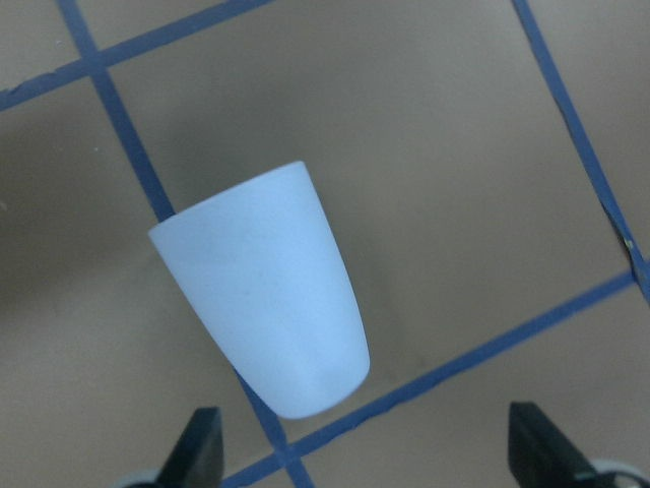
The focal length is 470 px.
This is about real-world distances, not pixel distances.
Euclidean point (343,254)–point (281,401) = 9.0 cm.
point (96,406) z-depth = 26.0 cm.
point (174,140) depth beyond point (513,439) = 12.4 cm.
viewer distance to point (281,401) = 22.9 cm.
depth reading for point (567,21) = 29.1 cm.
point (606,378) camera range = 29.1 cm.
